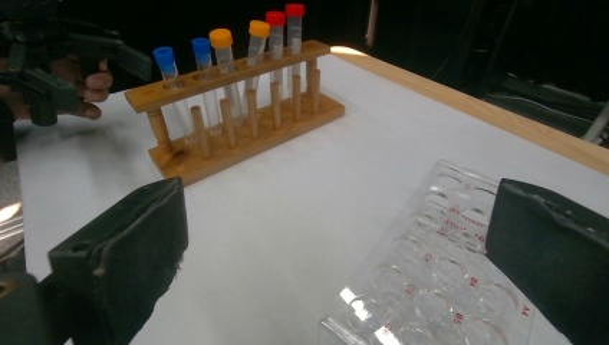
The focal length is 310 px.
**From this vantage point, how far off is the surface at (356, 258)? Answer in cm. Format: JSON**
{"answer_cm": 25.4}

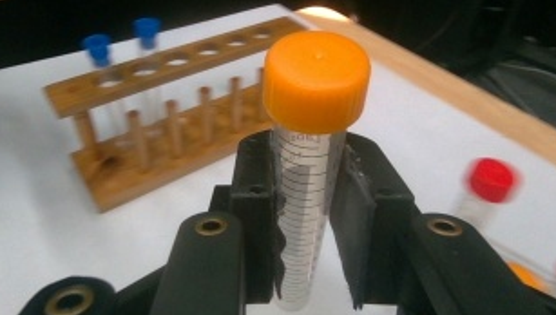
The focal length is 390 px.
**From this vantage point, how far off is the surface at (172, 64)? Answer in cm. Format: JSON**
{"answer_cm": 33.2}

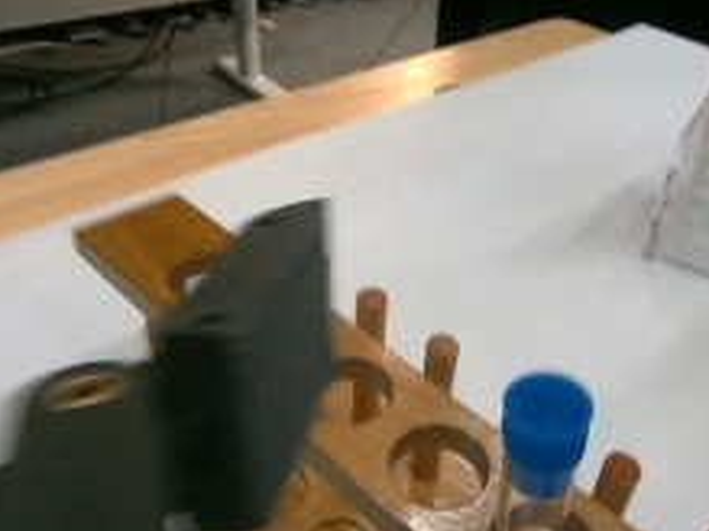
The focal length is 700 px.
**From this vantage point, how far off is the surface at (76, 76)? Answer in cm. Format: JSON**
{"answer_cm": 199.0}

